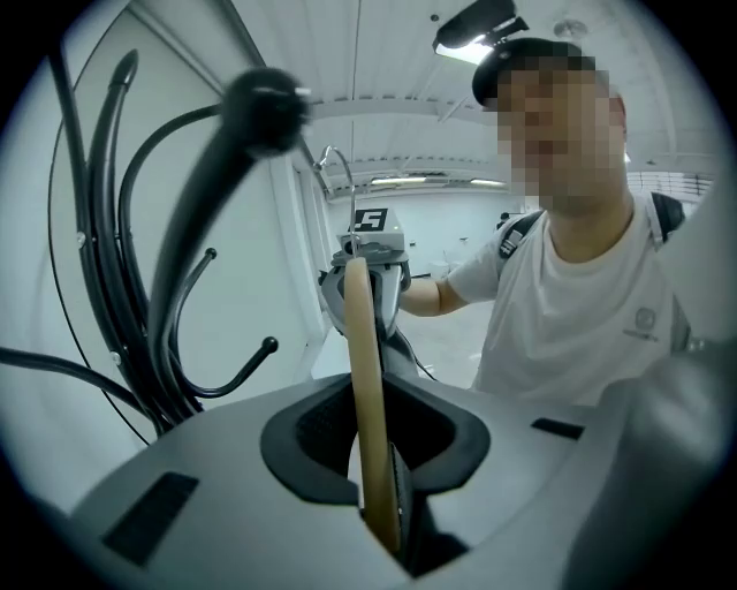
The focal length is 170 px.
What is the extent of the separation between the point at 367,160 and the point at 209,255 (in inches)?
134.85

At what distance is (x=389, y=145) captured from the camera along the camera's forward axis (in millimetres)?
2221

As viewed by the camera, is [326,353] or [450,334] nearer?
[326,353]

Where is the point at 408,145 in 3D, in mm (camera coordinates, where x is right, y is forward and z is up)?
(625, 2266, 2392)

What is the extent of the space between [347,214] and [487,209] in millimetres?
4280

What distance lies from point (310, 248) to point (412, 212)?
3.301 m

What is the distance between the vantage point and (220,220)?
2.216 feet

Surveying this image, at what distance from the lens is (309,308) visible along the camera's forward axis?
1.666 m

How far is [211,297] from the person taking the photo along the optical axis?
602 millimetres

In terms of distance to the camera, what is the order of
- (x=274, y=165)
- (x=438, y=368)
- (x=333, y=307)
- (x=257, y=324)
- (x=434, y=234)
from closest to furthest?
(x=333, y=307) < (x=257, y=324) < (x=274, y=165) < (x=438, y=368) < (x=434, y=234)

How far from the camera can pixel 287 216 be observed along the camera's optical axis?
54.84 inches

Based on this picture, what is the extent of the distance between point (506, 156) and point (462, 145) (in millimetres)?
1208

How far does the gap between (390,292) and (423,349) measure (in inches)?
87.01

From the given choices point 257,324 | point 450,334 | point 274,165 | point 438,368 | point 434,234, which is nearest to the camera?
point 257,324

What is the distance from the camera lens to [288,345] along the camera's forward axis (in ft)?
4.210

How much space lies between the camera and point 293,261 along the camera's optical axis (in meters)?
1.516

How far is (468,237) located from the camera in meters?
4.752

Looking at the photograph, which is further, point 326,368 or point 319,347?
point 319,347

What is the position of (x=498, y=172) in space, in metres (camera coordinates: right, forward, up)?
(2.946, 2.952, 2.793)

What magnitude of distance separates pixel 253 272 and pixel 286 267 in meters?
0.511

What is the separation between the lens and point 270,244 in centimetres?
121.0

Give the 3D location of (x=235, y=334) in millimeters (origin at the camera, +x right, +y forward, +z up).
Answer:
(-662, 726, -202)

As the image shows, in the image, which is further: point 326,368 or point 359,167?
point 359,167
